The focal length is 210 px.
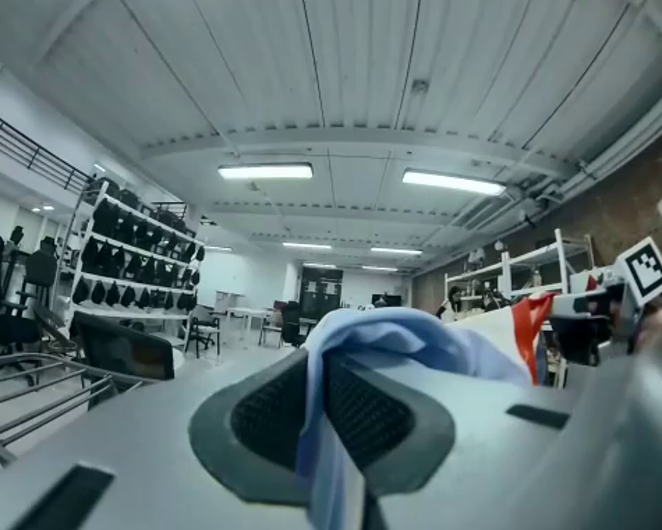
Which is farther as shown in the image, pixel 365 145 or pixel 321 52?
pixel 365 145

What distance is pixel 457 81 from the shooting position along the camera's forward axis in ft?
4.007

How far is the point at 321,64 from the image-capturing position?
1.236 m

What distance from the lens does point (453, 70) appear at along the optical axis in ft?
3.712

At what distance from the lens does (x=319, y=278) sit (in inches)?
216.71

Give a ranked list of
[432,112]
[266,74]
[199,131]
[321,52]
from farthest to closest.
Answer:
[199,131], [432,112], [266,74], [321,52]

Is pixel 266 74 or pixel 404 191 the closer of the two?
pixel 266 74

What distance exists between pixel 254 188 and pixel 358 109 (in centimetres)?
173.0

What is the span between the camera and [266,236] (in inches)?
197.53

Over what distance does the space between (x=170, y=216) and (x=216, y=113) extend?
1774 mm

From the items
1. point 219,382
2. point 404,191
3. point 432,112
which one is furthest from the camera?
point 404,191

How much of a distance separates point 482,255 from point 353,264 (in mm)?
2840

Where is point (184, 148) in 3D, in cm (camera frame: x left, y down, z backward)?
(185.1, -145.6, -205.3)

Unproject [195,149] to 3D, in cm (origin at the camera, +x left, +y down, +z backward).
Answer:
(165.0, -139.2, -203.6)

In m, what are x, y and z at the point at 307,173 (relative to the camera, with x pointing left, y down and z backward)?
(0.258, -1.025, -2.205)

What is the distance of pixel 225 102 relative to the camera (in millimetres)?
1582

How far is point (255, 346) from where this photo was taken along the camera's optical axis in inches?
172.38

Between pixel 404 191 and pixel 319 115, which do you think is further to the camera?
pixel 404 191

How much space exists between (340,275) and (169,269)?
3.925 m

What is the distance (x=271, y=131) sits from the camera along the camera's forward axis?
6.488ft

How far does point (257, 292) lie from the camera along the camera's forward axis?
190.62 inches

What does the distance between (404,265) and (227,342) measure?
449.2 cm

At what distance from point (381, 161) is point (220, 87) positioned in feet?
6.531
